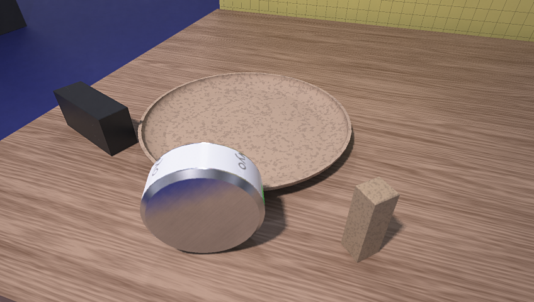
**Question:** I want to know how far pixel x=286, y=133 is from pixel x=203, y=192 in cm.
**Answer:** 18.2 centimeters.

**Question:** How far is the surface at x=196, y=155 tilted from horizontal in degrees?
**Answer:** 2°.

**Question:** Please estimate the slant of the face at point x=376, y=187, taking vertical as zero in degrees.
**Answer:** 90°.

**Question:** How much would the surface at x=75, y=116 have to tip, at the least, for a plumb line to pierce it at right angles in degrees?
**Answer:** 90°.

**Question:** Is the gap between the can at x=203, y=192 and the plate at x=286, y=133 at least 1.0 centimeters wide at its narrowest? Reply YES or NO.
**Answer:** YES.

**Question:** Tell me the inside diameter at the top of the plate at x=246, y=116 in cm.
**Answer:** 23.0 centimeters.

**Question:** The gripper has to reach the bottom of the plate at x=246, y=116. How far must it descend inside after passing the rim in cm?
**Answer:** 1.4 centimeters.

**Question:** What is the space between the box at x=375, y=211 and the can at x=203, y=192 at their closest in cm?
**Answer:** 6.1 centimeters.

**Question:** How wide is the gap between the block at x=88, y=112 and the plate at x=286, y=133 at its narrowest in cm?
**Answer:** 0.4 centimeters.

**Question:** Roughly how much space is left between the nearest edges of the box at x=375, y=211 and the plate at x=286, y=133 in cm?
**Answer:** 6.1 centimeters.

